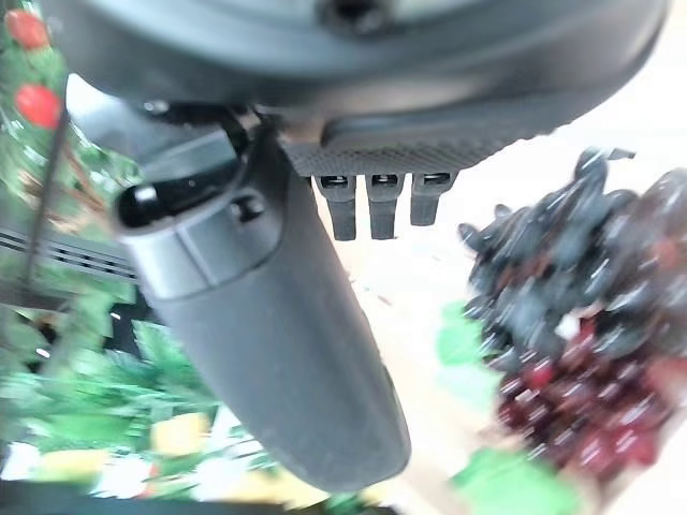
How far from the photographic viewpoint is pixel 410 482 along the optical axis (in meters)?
0.24

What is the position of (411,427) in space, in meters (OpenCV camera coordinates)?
(0.063, 0.147, 0.290)

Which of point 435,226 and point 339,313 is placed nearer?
point 339,313

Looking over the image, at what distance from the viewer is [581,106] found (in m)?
0.05

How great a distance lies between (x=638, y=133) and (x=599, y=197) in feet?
0.27

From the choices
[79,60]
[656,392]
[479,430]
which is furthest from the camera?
[479,430]

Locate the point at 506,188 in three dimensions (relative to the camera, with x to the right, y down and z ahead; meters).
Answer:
(0.129, -0.059, 0.252)

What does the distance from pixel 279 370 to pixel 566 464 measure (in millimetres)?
208

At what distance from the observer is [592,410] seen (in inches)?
7.27

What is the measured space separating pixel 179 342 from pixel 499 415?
234 mm

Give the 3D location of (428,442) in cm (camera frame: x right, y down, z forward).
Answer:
(7.5, 15.3, 27.7)

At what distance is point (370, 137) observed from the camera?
61mm

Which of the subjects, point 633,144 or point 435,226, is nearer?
point 633,144

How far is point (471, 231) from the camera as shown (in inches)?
9.24

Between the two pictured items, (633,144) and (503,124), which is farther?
(633,144)

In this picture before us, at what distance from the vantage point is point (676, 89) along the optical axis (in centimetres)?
19.1

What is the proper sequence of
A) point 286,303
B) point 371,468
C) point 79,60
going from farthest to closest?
point 371,468 > point 286,303 > point 79,60

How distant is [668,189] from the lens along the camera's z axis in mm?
168

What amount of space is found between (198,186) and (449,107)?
4.5cm

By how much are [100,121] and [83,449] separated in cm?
24.6

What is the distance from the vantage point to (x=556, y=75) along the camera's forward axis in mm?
48

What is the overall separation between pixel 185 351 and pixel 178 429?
0.20 meters

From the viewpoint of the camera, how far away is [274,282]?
0.06 metres
